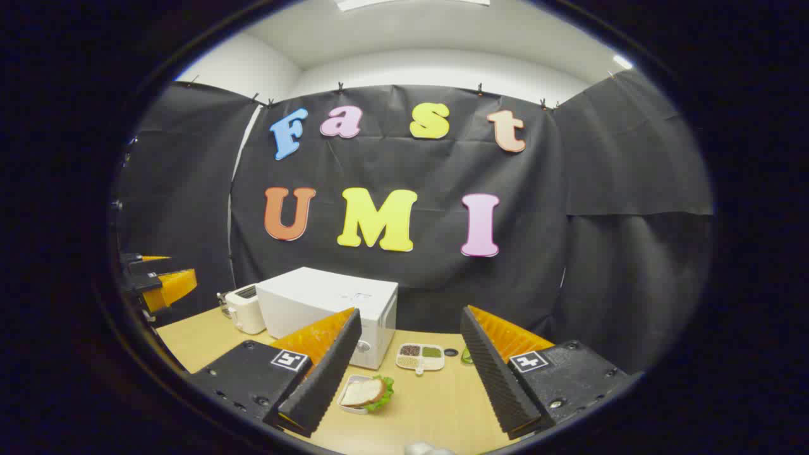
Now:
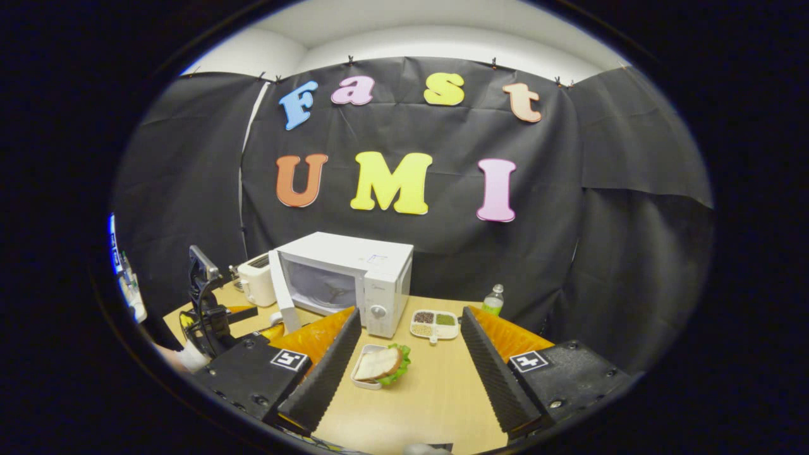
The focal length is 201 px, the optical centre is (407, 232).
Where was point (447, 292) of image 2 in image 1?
[433, 326]
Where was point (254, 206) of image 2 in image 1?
[243, 236]
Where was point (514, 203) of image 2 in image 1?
[498, 238]
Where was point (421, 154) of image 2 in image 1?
[406, 191]
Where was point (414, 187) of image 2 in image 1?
[399, 224]
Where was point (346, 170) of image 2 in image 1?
[332, 206]
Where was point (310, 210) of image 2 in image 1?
[297, 245]
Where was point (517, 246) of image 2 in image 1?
[503, 278]
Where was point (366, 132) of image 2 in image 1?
[353, 167]
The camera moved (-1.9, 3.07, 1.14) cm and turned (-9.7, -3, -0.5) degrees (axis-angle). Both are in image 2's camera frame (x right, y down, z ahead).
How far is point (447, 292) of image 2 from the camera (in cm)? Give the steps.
Same point in image 1: (433, 326)
Lens distortion: too large to triangulate
Depth by eye ≈ 90.3 cm
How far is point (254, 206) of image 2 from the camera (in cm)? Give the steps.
Same point in image 1: (243, 236)
Lens distortion: too large to triangulate
Depth by eye ≈ 97.9 cm
